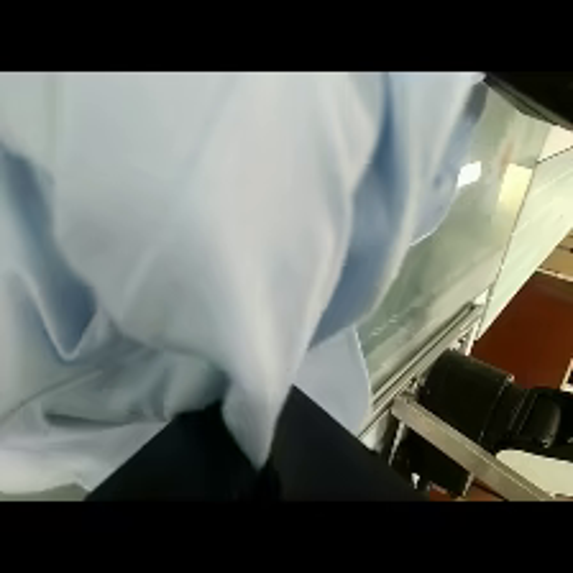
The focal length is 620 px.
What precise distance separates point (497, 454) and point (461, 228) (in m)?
0.21

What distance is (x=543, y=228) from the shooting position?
3.333 ft

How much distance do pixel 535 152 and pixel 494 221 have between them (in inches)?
4.91

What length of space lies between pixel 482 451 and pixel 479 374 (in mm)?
82

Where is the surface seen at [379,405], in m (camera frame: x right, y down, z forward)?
(0.099, 0.095, 0.537)

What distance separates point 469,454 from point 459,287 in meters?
0.20

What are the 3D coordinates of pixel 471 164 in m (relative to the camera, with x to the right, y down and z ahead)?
(0.179, -0.115, 0.535)

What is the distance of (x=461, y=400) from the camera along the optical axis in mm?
576

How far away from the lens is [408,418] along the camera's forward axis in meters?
0.56

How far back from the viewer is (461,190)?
1.760 ft

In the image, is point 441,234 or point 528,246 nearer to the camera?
point 441,234

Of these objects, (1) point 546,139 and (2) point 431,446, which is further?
(1) point 546,139

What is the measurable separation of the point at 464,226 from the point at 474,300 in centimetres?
19.1

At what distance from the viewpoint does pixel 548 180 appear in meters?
0.89

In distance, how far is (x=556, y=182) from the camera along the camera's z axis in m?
0.95

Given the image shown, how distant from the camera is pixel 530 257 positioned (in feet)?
3.33

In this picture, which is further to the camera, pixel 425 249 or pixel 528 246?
pixel 528 246

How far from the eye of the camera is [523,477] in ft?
1.67

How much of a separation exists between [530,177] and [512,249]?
0.12 m

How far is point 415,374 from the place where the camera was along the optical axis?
0.59m

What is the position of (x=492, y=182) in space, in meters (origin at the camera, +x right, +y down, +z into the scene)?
(0.228, -0.115, 0.622)
